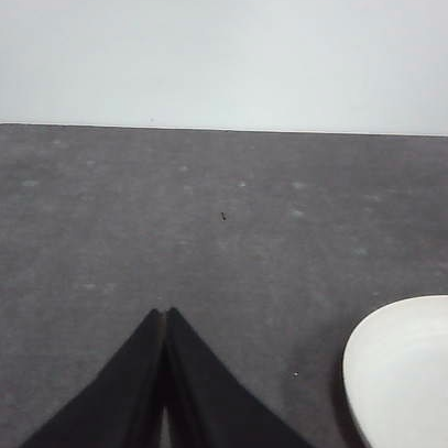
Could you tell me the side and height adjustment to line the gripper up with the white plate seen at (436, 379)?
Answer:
right 6.4 inches, down 5.3 inches
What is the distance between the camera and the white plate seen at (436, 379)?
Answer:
12.0 inches
